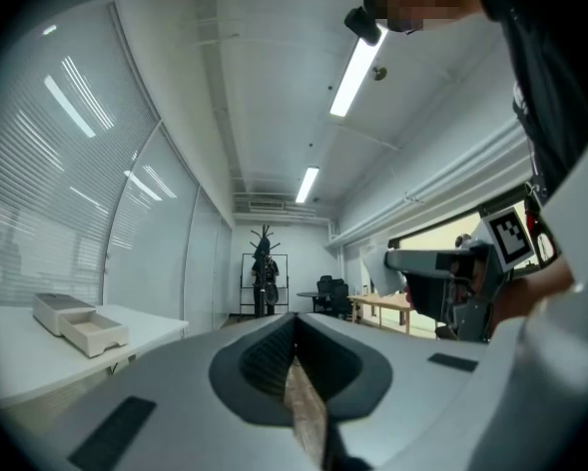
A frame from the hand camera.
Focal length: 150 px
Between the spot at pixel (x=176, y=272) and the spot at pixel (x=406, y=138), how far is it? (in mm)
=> 3712
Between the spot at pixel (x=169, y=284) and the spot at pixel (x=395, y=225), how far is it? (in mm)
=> 3301
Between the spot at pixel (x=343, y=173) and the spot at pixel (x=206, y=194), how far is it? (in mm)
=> 2694
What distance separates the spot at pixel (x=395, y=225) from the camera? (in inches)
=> 92.6
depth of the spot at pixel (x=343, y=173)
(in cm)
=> 303.6
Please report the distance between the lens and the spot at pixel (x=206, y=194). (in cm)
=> 205.9
